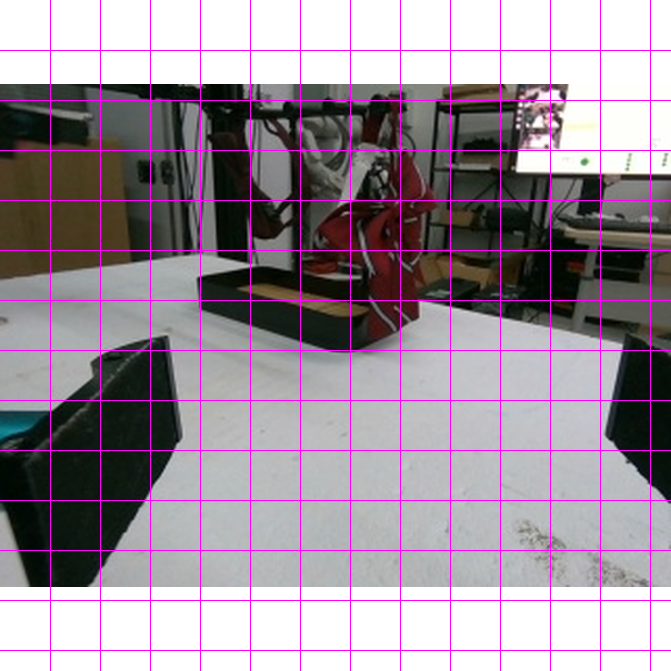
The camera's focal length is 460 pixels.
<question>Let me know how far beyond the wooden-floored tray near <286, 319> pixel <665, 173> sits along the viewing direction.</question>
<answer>1.054 meters</answer>
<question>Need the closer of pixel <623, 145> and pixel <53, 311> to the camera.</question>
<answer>pixel <53, 311></answer>
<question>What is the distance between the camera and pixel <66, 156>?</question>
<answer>1.738 meters</answer>
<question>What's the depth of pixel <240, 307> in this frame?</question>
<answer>0.420 meters</answer>
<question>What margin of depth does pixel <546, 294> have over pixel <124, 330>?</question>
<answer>2.332 meters</answer>
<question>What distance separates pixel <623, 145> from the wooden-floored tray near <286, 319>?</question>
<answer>1.576 meters</answer>
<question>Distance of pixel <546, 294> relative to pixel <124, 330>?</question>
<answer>2.761 meters</answer>
